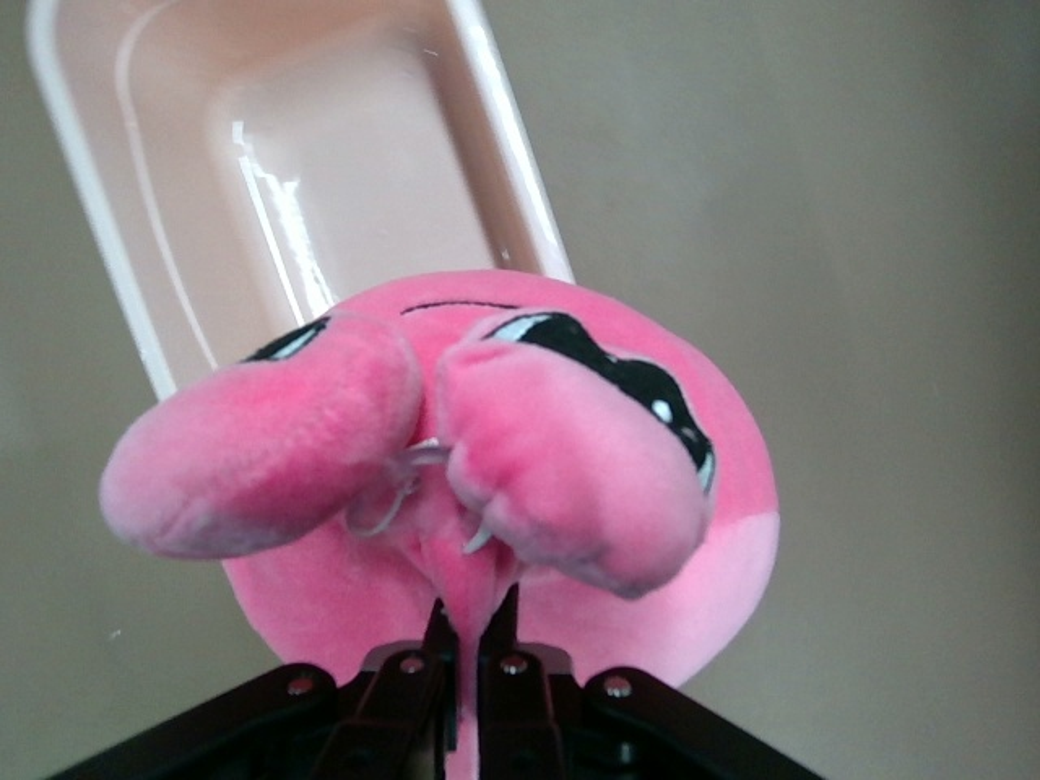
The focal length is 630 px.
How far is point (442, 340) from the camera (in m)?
0.161
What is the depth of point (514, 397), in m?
0.137
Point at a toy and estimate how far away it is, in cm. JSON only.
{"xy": [467, 434], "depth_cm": 13.6}
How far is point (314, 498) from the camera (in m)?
0.126
